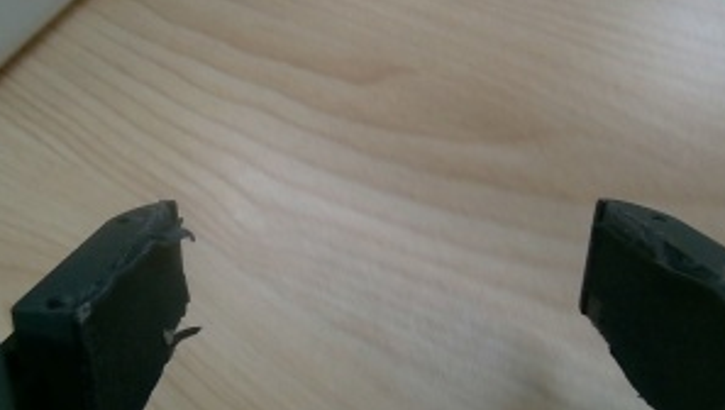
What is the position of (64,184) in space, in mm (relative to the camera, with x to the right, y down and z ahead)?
(-94, -7, 164)

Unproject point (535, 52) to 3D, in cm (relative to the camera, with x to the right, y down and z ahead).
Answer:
(5.5, -4.9, 17.1)

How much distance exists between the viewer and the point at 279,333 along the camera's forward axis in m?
0.133

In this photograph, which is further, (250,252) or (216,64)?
(216,64)

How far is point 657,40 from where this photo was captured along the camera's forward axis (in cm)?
16.8

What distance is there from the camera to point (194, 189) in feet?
0.516

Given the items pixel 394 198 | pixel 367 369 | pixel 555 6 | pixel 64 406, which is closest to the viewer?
pixel 64 406

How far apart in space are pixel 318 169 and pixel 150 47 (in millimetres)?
88

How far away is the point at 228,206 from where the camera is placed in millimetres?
153

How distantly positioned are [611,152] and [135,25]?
17.2 cm

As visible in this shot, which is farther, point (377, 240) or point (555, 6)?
point (555, 6)

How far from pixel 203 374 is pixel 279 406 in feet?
0.069

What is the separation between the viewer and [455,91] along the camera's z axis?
0.545 ft

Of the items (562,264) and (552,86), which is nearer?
(562,264)

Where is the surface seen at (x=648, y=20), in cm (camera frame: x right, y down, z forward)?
(9.2, -5.9, 17.3)

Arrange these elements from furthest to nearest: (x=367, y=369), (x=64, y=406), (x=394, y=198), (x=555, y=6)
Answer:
(x=555, y=6) > (x=394, y=198) > (x=367, y=369) > (x=64, y=406)

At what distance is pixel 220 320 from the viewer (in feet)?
0.445

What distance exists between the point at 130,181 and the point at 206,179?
25 millimetres

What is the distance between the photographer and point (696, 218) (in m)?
0.137

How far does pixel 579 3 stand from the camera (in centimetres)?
18.0

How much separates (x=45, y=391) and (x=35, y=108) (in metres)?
0.152

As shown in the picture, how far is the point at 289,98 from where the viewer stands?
0.172 m

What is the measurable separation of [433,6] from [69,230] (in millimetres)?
140
